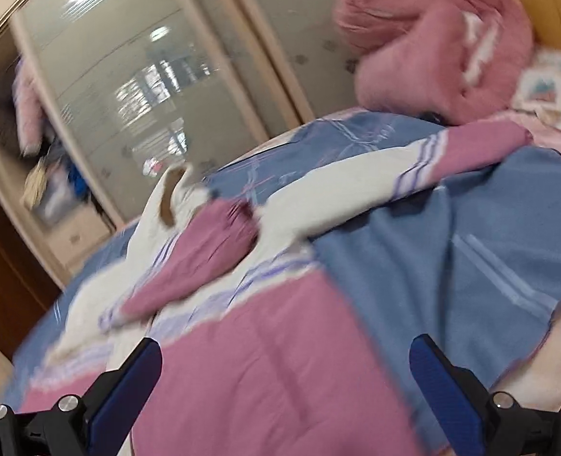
In terms of distance from the camera, does the spot at pixel (69,201) exceed the spot at pixel (200,23)? Write 1 for yes and 0 for no.
1

How far from the spot at pixel (446,349) is the spot at pixel (92,147)?
1.456 m.

Quick one: depth of the spot at pixel (520,296)?
0.190 m.

I need to know: is the spot at pixel (471,96) nearer the camera than the spot at pixel (92,147) is? Write 1 for yes and 0 for no.
1

